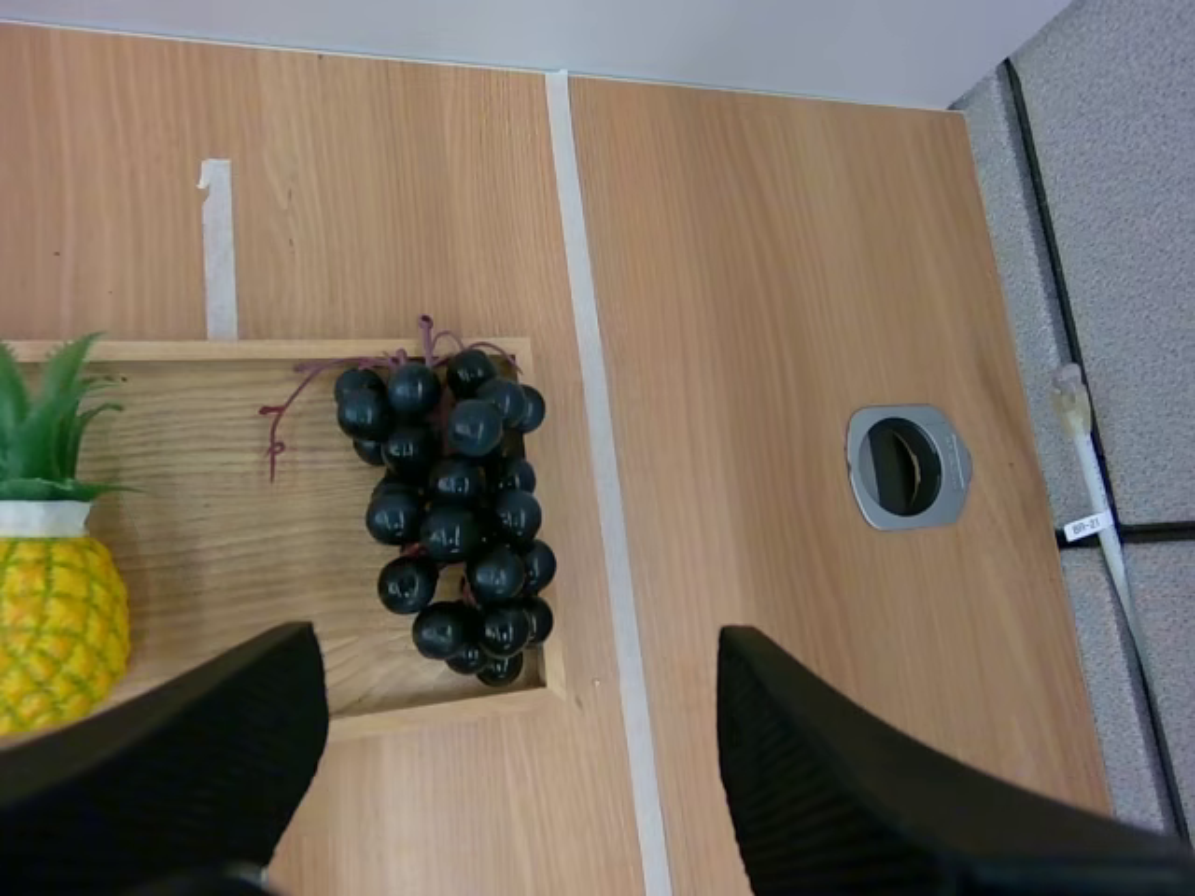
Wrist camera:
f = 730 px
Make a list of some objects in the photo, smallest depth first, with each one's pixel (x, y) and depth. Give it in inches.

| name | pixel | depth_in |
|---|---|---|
| yellow toy pineapple | [64, 628] | 8.9 |
| black grape bunch | [460, 508] | 10.2 |
| wooden tray | [211, 553] | 11.3 |

